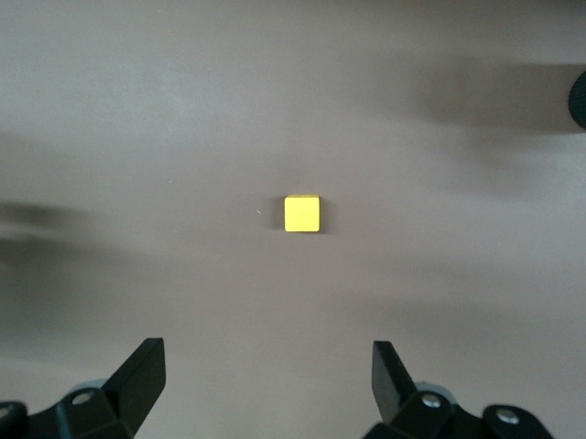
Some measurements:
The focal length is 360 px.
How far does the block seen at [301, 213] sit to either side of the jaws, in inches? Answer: 0.9 inches right
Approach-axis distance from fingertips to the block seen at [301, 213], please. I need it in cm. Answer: Roughly 35.5 centimeters
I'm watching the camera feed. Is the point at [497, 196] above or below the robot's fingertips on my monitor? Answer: Above
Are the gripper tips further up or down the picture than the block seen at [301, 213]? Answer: Down
